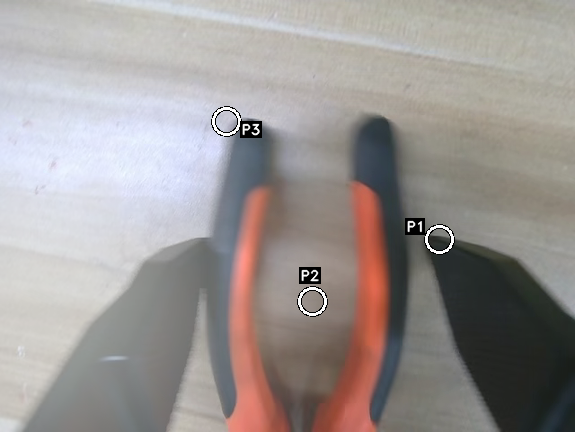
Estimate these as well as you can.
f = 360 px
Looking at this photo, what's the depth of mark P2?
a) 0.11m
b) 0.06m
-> a
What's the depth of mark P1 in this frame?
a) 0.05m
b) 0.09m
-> b
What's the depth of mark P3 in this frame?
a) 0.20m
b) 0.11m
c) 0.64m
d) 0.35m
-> b
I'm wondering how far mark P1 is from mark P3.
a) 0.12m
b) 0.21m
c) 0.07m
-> c
